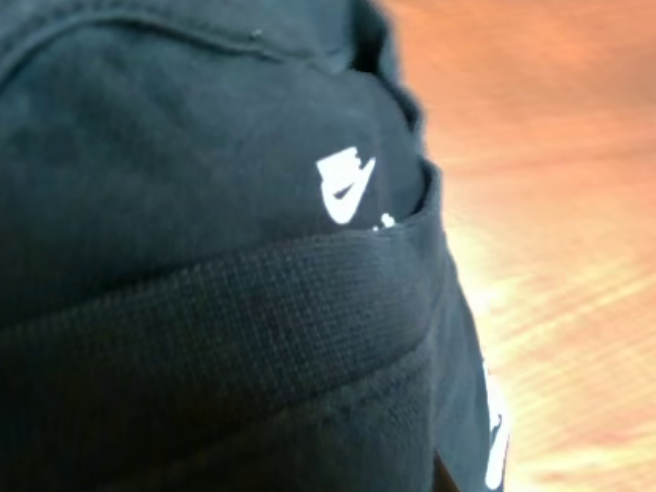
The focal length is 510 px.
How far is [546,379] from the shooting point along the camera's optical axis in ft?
1.11

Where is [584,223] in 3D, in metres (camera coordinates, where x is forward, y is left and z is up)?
(0.374, -0.195, 0.017)

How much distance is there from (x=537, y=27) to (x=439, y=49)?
9.5 cm

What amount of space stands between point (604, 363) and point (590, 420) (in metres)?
0.04

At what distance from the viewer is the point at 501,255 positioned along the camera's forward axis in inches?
13.95

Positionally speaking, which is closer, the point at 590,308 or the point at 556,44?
the point at 590,308

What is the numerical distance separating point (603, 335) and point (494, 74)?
0.700 ft

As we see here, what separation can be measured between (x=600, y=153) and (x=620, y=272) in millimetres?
97

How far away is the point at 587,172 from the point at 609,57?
0.11 metres

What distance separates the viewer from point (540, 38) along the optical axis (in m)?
0.41

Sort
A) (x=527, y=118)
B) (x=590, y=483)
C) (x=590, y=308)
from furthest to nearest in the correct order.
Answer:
(x=527, y=118)
(x=590, y=308)
(x=590, y=483)

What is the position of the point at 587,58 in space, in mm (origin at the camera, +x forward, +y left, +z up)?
(413, -217, 157)

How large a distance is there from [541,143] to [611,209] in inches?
2.96

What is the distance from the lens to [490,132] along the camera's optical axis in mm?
377

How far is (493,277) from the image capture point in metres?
0.35

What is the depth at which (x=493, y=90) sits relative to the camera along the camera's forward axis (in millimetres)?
387

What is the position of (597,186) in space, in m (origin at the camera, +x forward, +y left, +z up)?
(0.384, -0.210, 0.047)

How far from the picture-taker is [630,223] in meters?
0.38

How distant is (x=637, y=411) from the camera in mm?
346

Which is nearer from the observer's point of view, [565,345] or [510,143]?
[565,345]

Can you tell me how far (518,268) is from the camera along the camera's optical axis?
35.4 cm

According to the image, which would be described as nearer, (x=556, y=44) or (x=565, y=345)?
(x=565, y=345)

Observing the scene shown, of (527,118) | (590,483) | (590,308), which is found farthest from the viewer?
(527,118)
